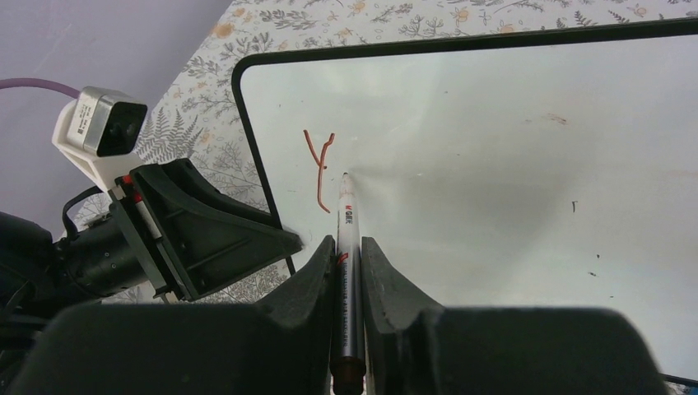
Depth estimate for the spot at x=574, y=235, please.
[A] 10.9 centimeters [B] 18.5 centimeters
B
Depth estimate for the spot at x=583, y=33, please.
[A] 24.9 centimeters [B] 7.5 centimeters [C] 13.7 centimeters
C
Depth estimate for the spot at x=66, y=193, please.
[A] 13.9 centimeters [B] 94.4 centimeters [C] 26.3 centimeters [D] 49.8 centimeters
D
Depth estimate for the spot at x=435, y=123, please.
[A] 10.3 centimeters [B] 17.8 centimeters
B
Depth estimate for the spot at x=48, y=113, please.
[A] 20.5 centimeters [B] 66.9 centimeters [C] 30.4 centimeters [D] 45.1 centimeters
D
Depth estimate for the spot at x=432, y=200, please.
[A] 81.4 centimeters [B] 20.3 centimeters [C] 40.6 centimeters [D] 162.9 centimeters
B
